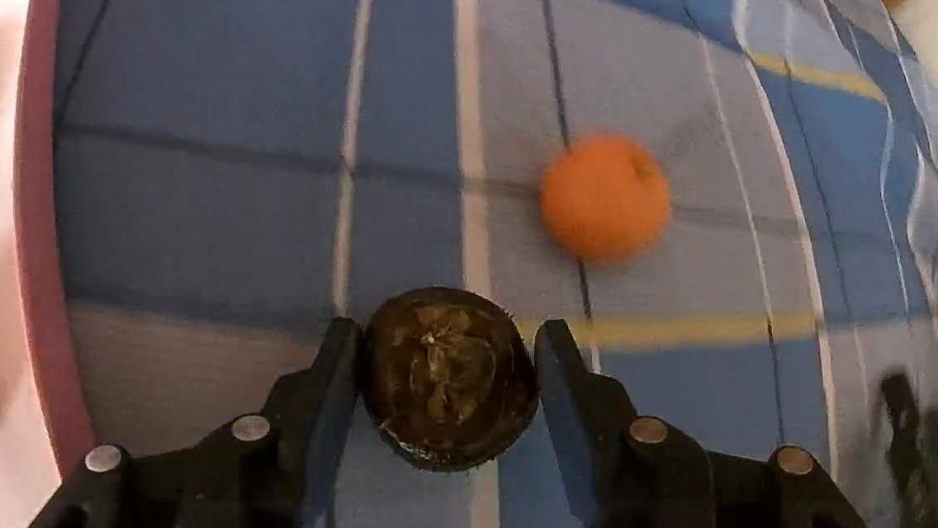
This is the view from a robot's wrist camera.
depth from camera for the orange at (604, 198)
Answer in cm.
About 13.9 centimeters.
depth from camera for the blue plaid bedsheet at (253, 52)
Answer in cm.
About 15.4 centimeters.
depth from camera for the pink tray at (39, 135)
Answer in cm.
About 10.4 centimeters.
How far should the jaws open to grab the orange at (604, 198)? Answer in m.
About 0.040 meters.
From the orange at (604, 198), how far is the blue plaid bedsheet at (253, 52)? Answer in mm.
About 119 millimeters.
